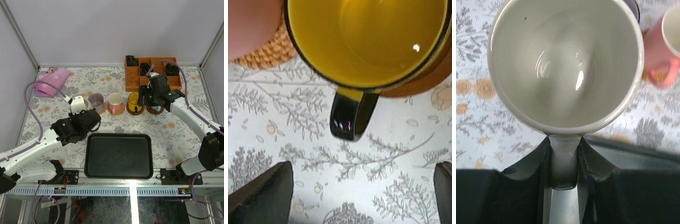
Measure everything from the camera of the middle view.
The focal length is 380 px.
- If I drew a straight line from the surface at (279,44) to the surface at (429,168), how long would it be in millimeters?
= 153
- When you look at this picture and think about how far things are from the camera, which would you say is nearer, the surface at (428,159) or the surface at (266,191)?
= surface at (266,191)
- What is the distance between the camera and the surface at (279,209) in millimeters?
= 128
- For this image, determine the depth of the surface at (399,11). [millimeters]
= 268
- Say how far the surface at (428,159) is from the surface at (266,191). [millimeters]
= 195
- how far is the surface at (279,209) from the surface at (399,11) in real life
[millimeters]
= 186
